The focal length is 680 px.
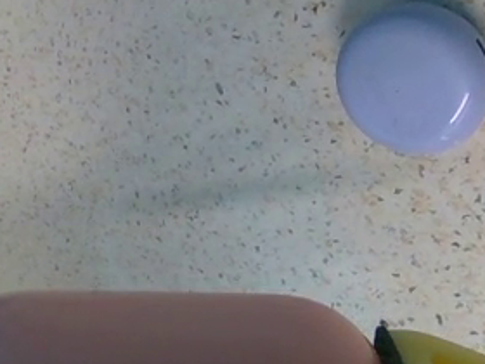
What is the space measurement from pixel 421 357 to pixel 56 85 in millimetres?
313

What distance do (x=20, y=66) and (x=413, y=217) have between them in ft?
0.777

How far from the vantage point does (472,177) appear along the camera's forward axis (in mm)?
240

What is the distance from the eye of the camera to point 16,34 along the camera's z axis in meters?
0.367

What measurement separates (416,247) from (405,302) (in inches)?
1.09

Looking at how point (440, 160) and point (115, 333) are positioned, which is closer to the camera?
point (115, 333)

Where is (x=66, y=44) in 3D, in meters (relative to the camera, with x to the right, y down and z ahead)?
(-0.092, -0.072, 0.342)

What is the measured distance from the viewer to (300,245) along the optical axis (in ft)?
0.994

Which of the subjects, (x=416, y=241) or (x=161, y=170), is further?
(x=161, y=170)

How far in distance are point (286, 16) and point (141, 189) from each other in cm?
14.0

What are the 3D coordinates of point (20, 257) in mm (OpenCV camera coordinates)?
(-161, 55, 481)

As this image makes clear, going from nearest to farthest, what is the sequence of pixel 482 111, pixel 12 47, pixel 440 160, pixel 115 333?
1. pixel 115 333
2. pixel 482 111
3. pixel 440 160
4. pixel 12 47

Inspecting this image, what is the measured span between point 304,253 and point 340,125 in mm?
67

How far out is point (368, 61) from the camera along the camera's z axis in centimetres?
22.0

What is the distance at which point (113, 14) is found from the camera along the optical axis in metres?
0.312

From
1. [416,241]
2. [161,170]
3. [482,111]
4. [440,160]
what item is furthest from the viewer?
[161,170]

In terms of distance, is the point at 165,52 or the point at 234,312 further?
the point at 165,52

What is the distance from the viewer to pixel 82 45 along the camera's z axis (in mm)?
335

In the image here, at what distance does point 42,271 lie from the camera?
46.8 cm

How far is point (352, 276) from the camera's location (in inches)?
11.52

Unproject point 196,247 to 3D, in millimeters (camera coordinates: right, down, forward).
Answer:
(-24, 33, 348)

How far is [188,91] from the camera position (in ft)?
0.995

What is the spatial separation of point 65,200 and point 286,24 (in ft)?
0.690
